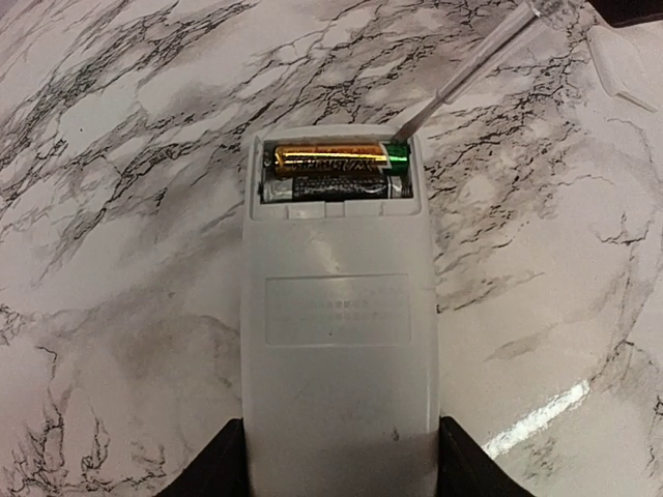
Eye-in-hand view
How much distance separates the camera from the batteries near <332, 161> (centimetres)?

approx. 10 centimetres

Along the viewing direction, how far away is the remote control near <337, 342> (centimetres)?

approx. 9 centimetres

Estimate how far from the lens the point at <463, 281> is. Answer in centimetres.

approx. 11 centimetres

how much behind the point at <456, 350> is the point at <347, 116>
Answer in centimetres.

approx. 2 centimetres

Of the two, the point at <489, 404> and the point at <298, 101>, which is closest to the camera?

the point at <489, 404>

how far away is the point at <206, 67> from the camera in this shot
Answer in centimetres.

approx. 14 centimetres

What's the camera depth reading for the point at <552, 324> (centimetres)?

approx. 10 centimetres

